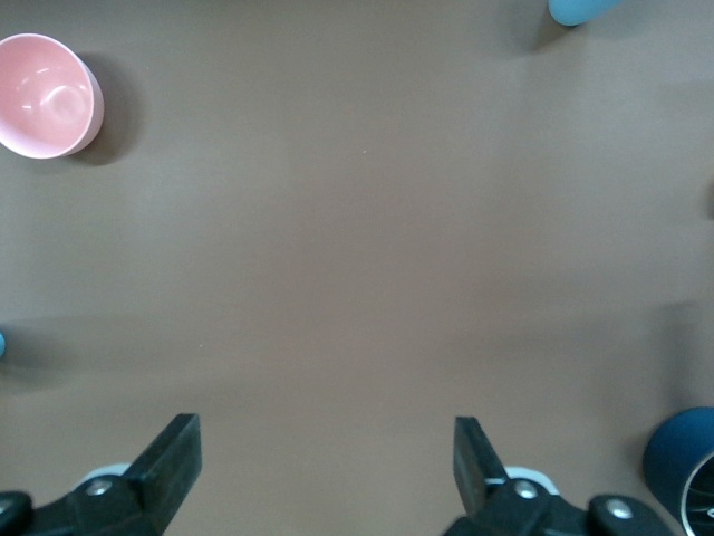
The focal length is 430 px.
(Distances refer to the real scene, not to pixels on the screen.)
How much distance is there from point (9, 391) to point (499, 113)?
756 millimetres

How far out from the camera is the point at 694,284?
547 mm

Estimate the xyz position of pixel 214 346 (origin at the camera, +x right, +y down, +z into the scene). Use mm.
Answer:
(-195, 103, 579)

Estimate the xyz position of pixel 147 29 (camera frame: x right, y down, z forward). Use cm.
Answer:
(-26.0, -29.4, 52.3)

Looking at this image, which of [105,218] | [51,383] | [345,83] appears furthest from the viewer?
[51,383]

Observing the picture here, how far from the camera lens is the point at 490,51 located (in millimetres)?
514

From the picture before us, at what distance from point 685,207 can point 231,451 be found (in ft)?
2.222

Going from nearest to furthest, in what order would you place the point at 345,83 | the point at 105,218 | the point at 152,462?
the point at 152,462, the point at 345,83, the point at 105,218

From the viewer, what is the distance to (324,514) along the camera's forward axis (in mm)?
610

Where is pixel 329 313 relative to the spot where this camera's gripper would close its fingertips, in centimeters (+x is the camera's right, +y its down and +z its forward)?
(-2.9, -0.3, 40.3)

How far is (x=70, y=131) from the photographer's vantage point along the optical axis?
1.769ft

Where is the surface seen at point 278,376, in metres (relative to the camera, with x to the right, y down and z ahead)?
(-0.110, 0.144, 0.582)

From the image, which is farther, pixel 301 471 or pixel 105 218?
pixel 301 471

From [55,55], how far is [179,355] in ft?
1.306

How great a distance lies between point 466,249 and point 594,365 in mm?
232

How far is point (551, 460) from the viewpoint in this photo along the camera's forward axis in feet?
1.930

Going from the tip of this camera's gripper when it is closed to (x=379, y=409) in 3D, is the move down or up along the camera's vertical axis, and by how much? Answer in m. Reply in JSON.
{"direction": "down", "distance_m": 0.129}

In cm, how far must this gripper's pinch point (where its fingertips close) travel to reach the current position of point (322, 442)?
46.8

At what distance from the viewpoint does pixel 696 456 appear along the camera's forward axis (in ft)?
1.655

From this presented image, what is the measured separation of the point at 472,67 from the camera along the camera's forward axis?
518 millimetres

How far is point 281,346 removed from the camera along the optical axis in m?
0.576

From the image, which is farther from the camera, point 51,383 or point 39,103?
point 51,383

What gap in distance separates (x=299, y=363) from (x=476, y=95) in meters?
0.408

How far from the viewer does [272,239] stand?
1.823 ft

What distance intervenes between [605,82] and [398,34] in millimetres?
255

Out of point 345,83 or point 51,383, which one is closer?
point 345,83

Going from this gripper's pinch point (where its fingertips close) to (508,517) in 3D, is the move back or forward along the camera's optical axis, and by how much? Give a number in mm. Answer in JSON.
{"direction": "back", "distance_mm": 70}
